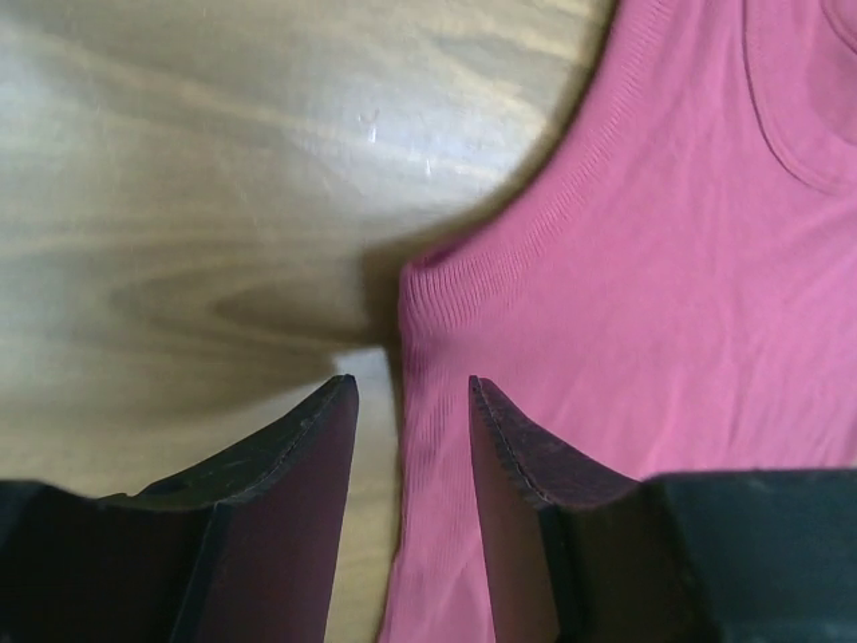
- the ribbed cloth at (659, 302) sideways correction: 0.097 metres right
- end effector approach offset of the ribbed cloth: 0.058 metres
